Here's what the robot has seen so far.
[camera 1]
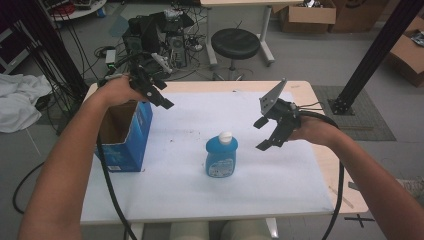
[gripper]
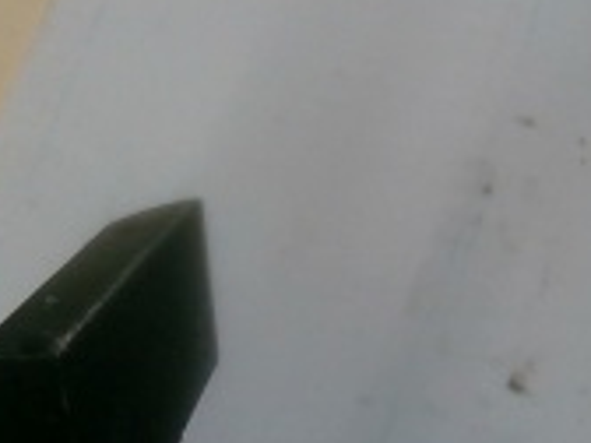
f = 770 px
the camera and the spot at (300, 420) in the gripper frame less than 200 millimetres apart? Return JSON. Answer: {"value": false}
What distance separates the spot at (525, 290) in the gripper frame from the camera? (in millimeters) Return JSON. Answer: {"value_mm": 283}
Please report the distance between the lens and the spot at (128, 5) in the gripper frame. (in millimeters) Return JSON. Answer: {"value_mm": 348}
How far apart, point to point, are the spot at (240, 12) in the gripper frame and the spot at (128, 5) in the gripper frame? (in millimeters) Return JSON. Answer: {"value_mm": 51}
